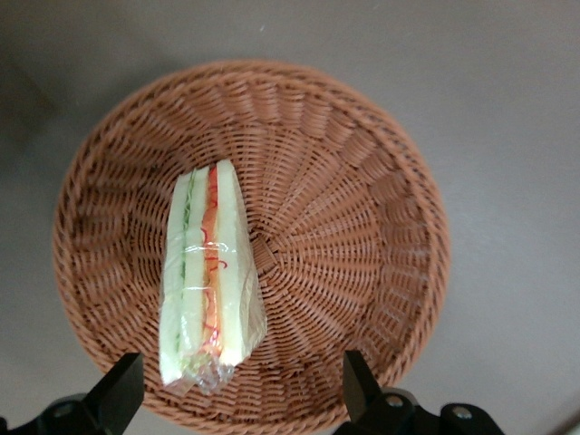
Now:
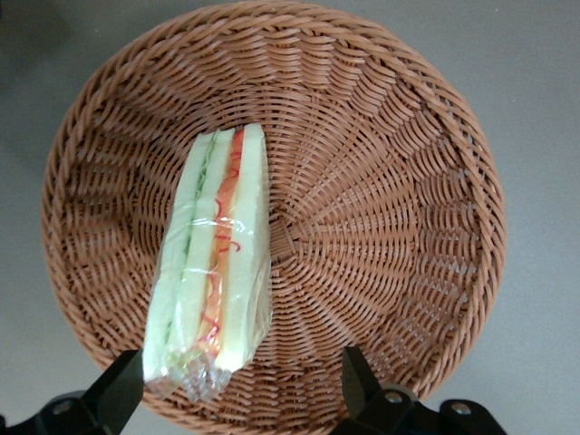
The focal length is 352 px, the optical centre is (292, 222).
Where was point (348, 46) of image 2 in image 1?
[287, 88]
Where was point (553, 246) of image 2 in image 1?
[496, 220]
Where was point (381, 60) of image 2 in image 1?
[315, 95]
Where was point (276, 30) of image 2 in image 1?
[227, 84]
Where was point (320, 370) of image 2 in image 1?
[318, 363]
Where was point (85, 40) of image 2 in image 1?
[69, 112]
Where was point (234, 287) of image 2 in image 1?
[226, 297]
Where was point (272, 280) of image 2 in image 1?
[261, 290]
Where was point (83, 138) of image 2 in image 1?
[81, 196]
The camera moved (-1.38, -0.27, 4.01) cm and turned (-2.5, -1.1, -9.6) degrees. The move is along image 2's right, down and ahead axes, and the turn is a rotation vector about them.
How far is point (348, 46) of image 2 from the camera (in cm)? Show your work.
Same point in image 1: (287, 88)
Lens distortion: small
Without the rotation = (287, 88) rotated by (2.5, 1.1, 9.6) degrees = (318, 72)
Disparity in x = 318 - 348 = -30 px
Pixels from centre = 318 - 292 = 26 px
Depth = (focal length * move right - pixels from centre * move ahead) / disparity = (352 * (-1.38) - 26 * 4.01) / (-30) = (-485.76 - 104.26) / (-30) = -590.02 / (-30) = 19.7 cm
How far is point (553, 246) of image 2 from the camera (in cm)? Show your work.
Same point in image 1: (496, 220)
Lens distortion: small
Without the rotation = (496, 220) rotated by (2.5, 1.1, 9.6) degrees = (504, 240)
Disparity in x = 504 - 553 = -49 px
Pixels from centre = 504 - 292 = 212 px
Depth = (focal length * move right - pixels from centre * move ahead) / disparity = (352 * (-1.38) - 212 * 4.01) / (-49) = (-485.76 - 850.12) / (-49) = -1335.88 / (-49) = 27.3 cm
